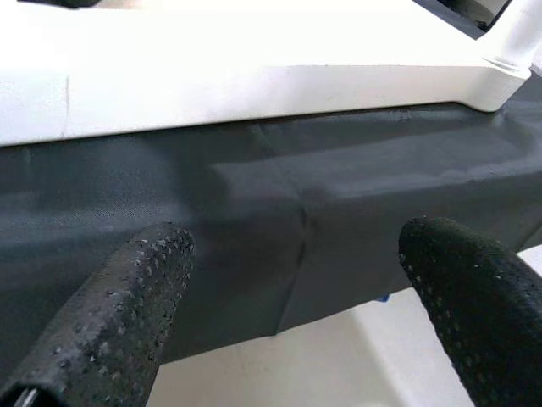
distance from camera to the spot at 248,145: 18cm
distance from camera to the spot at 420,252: 9cm
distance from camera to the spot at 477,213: 22cm
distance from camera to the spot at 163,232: 9cm
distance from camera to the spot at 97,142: 16cm
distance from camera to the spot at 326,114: 22cm
